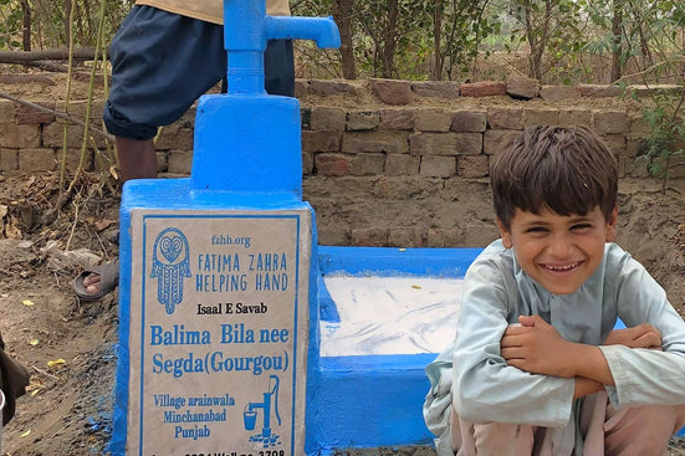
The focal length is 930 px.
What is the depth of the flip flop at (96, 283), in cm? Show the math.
Endpoints: (74, 290), (119, 275)
Actual size ≈ 16.7 cm
Size in pixels = sqrt((119 - 74)^2 + (290 - 275)^2) = 47 px
Distance from the camera = focal length * actual size / size in pixels = 930 * 16.7 / 47 = 330.4 cm
